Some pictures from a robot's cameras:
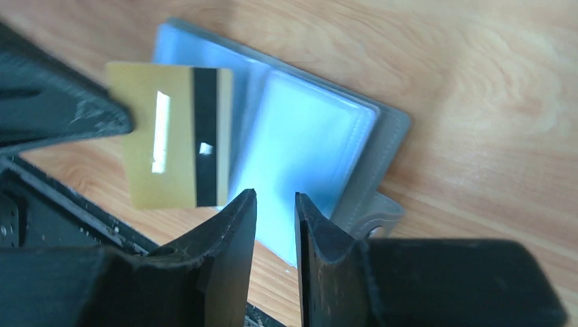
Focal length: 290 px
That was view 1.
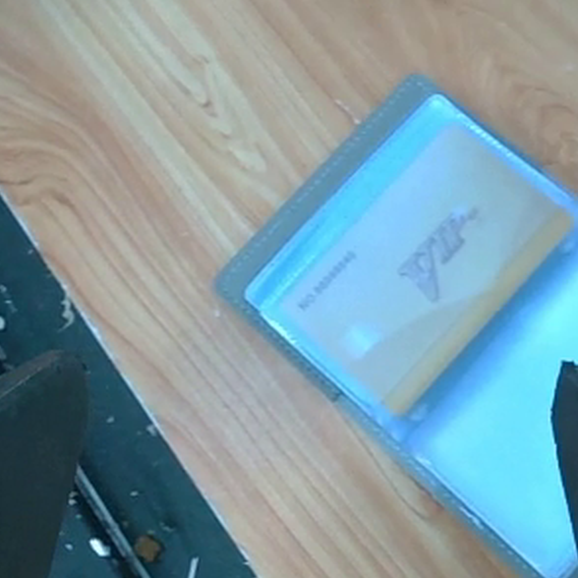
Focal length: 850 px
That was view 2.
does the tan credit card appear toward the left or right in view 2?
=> right
